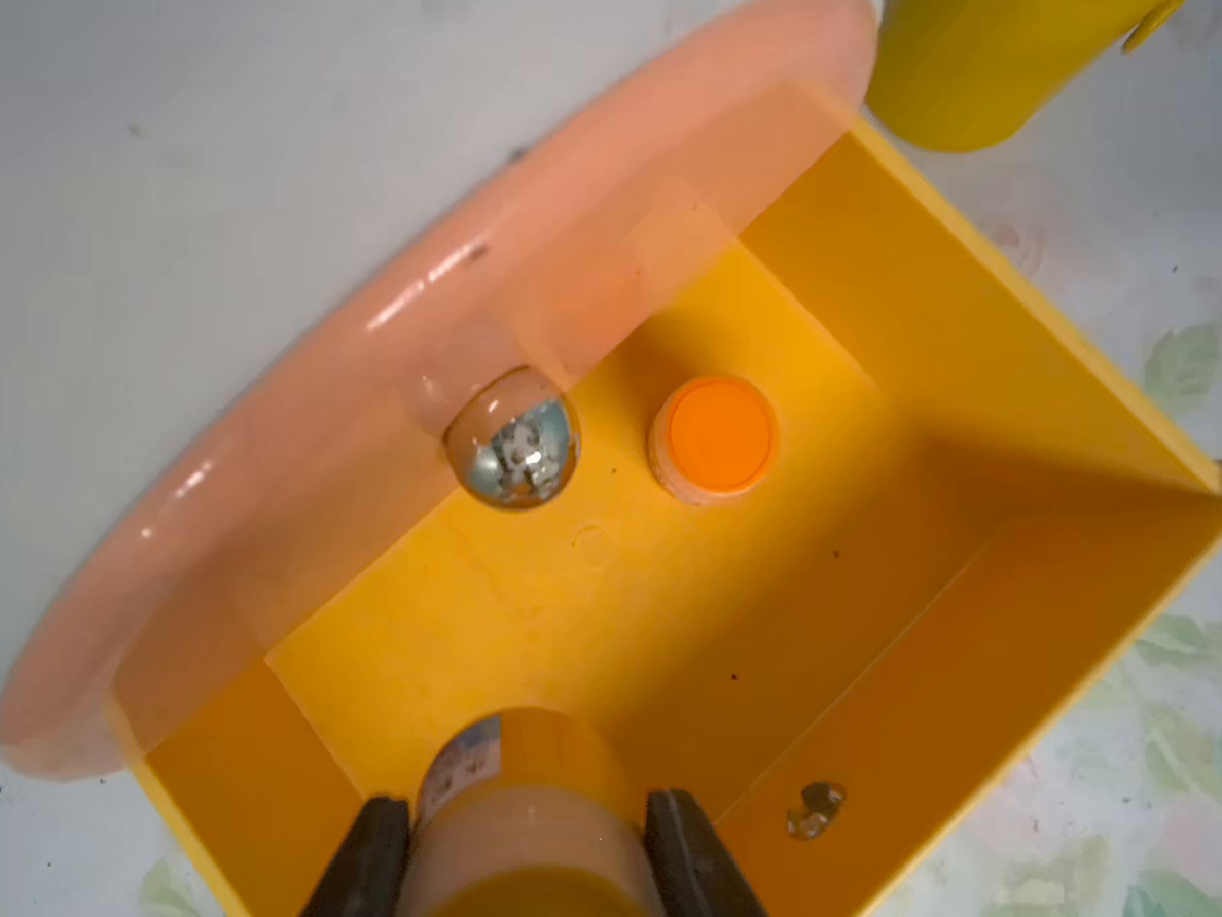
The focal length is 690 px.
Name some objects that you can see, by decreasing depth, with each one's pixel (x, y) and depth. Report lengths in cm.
1. orange cap bottle: [714, 439], 20.2 cm
2. small metal object: [822, 801], 18.9 cm

